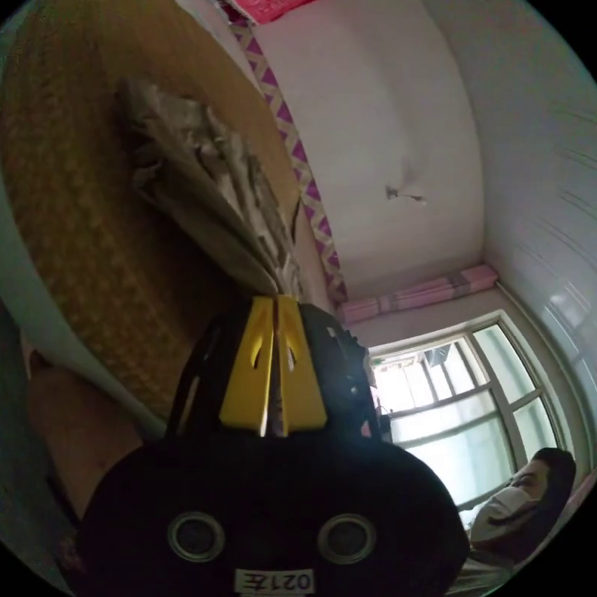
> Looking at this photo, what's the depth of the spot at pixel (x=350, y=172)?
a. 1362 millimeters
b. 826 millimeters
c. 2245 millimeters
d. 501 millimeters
c
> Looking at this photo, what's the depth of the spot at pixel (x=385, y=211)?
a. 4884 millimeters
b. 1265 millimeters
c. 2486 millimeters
c
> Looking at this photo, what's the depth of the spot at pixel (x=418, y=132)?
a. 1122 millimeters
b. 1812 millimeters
b
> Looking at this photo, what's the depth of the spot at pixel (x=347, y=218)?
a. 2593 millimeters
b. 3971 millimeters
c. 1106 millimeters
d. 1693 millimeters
a
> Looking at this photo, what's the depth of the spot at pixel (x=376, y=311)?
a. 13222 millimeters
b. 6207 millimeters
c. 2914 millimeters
c
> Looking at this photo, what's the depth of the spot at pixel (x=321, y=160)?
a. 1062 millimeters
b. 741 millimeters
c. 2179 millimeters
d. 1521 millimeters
c
